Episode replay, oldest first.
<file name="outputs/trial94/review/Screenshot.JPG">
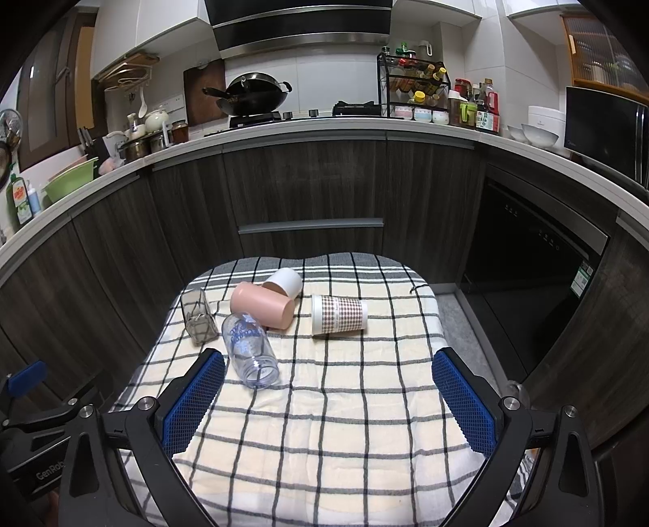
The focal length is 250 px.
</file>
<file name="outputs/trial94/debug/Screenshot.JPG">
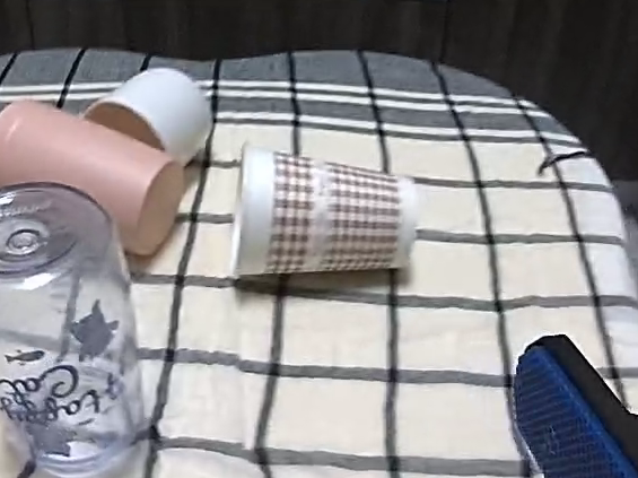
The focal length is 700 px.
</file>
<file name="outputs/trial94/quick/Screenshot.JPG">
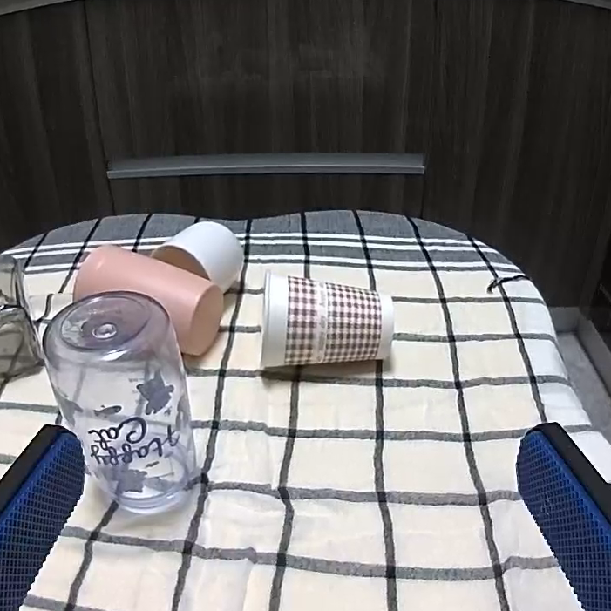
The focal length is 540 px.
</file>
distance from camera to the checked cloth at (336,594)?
~9.7 inches
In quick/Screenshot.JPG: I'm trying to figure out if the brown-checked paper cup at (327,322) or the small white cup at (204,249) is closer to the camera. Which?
The brown-checked paper cup
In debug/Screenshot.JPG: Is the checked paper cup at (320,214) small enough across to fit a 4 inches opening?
Yes
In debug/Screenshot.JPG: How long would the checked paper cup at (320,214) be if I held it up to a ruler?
~3.8 inches
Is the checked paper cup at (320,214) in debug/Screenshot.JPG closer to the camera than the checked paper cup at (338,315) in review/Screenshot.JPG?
Yes
